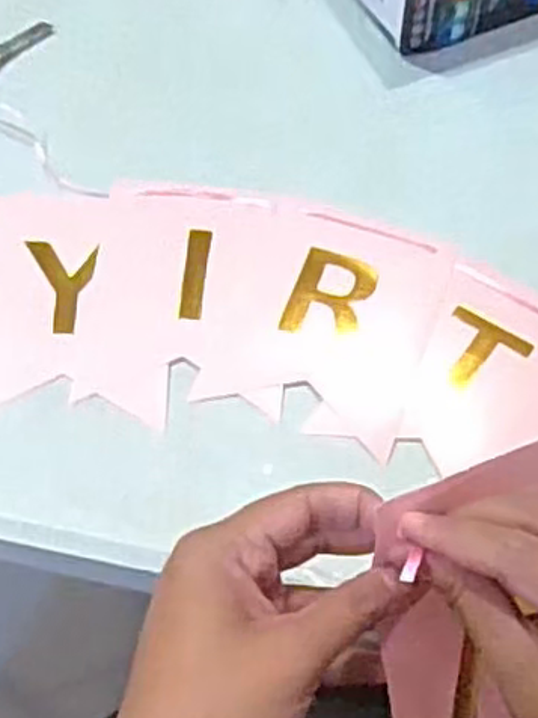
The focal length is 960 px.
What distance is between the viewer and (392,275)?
60.1 cm

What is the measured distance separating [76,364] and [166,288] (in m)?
0.072

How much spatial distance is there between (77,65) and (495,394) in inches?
14.65

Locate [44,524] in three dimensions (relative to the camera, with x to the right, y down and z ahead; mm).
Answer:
(-121, 89, 516)

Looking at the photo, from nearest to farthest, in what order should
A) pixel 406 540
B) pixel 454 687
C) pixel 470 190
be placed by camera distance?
pixel 406 540 < pixel 454 687 < pixel 470 190

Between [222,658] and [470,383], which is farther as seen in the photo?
[470,383]

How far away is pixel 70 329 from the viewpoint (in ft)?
1.883

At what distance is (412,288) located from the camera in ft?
1.954

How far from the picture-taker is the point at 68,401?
55.2 centimetres

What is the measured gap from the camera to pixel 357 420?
0.548 metres

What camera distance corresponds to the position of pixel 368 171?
668 millimetres

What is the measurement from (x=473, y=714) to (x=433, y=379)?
0.800 feet

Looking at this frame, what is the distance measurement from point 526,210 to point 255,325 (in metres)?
0.207

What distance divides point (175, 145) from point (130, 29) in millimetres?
109

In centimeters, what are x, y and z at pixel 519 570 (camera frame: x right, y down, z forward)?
(7.8, 6.6, 28.9)

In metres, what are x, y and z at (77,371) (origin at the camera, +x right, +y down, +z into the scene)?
(-0.110, 0.008, 0.560)

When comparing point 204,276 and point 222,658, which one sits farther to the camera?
point 204,276

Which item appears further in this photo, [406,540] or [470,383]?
[470,383]

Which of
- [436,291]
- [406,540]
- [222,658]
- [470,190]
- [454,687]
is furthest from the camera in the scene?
[470,190]

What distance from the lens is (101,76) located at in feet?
2.257

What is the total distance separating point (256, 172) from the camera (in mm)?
662

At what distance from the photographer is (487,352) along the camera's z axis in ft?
1.884

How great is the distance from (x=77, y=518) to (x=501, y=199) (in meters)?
0.350
